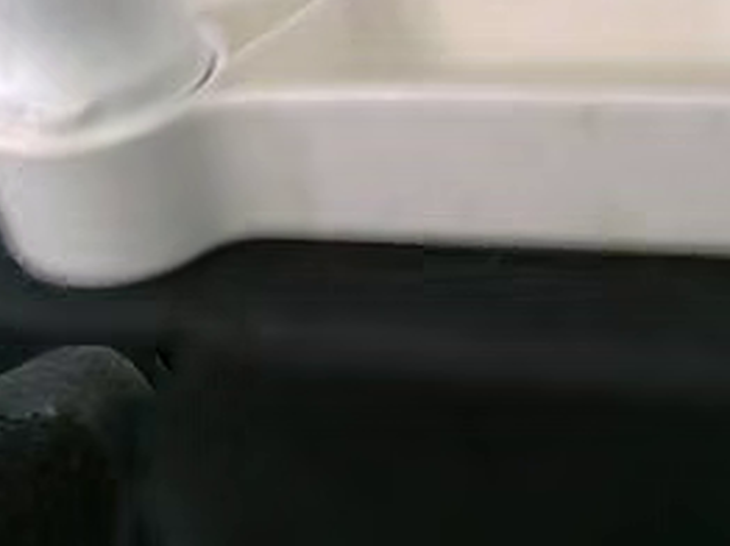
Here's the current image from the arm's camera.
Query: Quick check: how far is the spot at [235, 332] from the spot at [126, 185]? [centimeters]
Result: 3.2 centimeters
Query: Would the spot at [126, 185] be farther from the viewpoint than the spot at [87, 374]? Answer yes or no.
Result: yes
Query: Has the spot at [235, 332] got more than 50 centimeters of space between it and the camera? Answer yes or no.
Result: no
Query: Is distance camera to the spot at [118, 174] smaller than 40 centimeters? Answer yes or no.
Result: yes
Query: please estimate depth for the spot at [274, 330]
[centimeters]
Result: 20.1 centimeters
